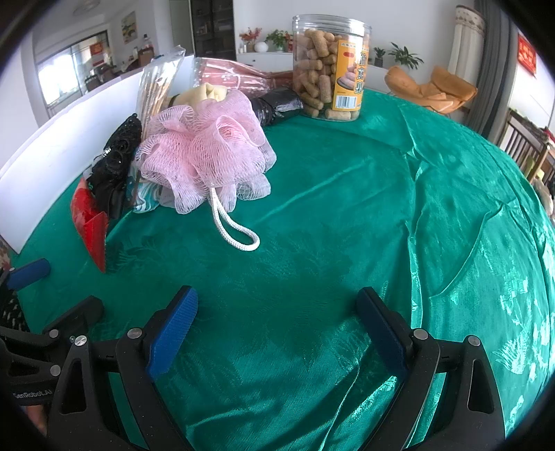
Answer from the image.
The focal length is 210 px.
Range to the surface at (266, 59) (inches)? 86.5 in.
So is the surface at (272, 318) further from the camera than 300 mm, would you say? Nope.
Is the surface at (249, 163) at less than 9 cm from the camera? Nope.
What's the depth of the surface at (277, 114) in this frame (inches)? 8.9 in.
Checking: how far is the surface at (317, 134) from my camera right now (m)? It's 0.224 m away.
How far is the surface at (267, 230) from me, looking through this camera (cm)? That's 14.0 cm.
